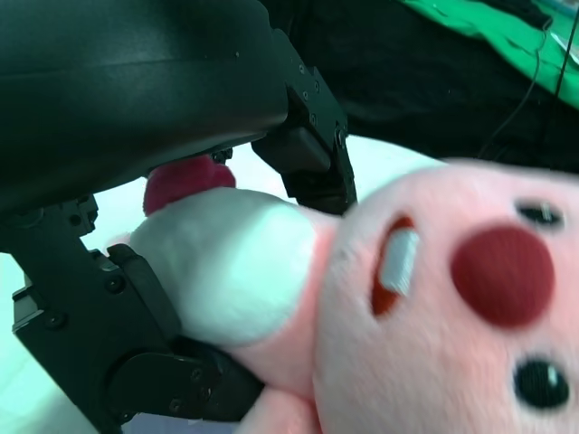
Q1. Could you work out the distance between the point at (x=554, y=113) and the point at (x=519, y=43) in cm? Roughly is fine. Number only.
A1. 14

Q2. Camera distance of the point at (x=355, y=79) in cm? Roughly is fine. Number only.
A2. 69

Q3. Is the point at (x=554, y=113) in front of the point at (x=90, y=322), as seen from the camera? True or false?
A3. False.

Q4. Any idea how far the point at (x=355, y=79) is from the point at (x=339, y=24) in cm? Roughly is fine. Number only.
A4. 10

